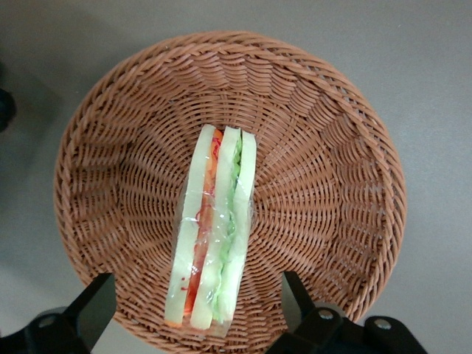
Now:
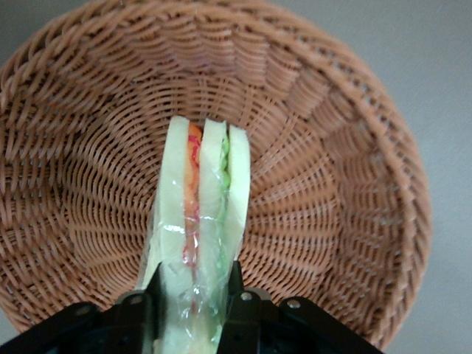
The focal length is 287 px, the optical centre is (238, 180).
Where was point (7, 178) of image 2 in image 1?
[82, 181]
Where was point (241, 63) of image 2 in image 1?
[252, 80]
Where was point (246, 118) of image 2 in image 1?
[259, 120]
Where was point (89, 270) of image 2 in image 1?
[141, 252]
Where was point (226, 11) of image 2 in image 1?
[241, 46]
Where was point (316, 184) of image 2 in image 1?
[318, 167]
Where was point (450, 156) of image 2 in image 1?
[423, 137]
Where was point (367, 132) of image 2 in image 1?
[350, 122]
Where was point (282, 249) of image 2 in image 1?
[295, 222]
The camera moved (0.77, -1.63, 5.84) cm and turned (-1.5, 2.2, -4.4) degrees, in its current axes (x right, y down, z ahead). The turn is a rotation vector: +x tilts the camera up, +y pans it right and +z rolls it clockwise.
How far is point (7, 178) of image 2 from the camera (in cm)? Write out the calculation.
Match in image 1: (82, 181)
Lens distortion: small
Without the rotation = (82, 181) rotated by (1.5, -2.2, 4.4) degrees = (68, 161)
Disparity in x = 68 − 7 = 61 px
Pixels from centre = 68 − 238 = -170 px
Depth = (focal length × move right − pixels from centre × move ahead) ÷ disparity = (287 × 0.77 − (-170) × 5.84) ÷ 61 = (220.99 − (-992.8)) ÷ 61 = 1213.79 ÷ 61 = 19.9 cm
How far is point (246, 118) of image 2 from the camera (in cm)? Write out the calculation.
Match in image 1: (259, 120)
Lens distortion: small
Without the rotation = (259, 120) rotated by (1.5, -2.2, 4.4) degrees = (253, 114)
Disparity in x = 253 − 246 = 7 px, too small to triangulate
Estimated depth ≈ 19.8 cm
